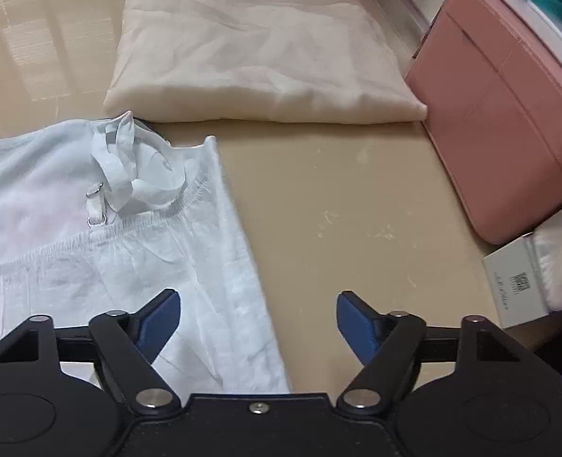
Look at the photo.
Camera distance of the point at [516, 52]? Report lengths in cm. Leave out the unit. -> 16.8
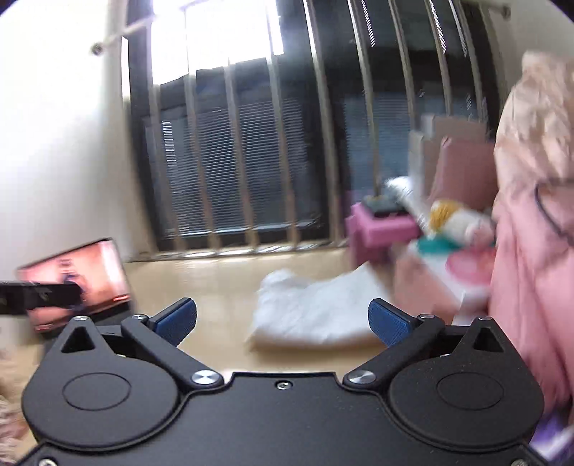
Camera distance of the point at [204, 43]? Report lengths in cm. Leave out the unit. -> 66.6
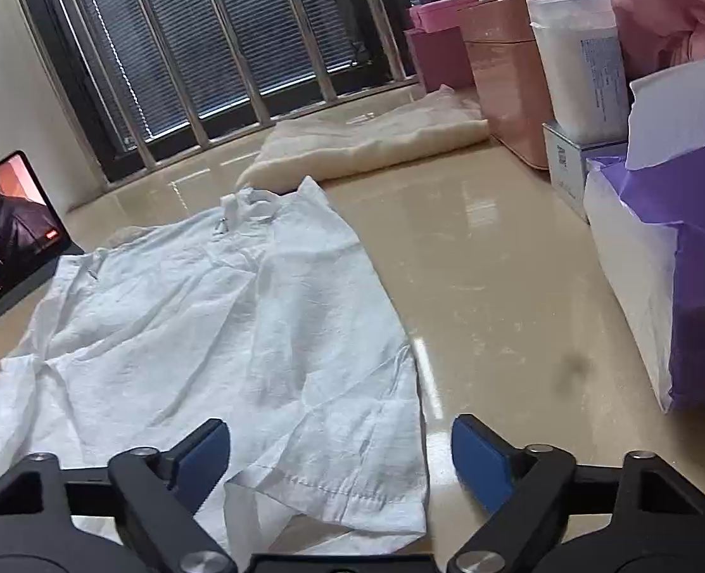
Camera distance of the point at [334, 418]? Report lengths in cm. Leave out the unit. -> 17.7
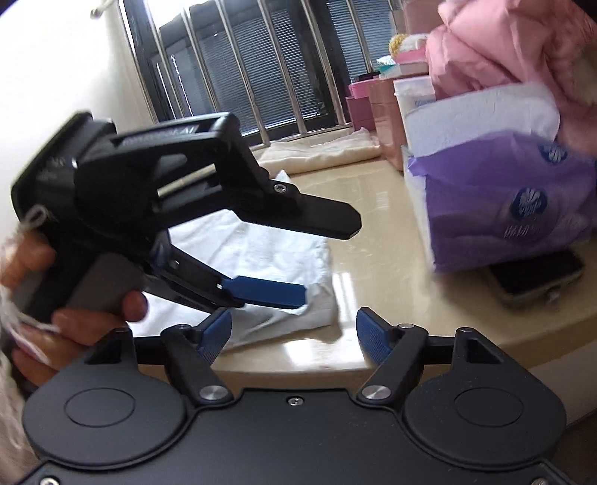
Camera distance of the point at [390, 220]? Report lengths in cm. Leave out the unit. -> 25.7
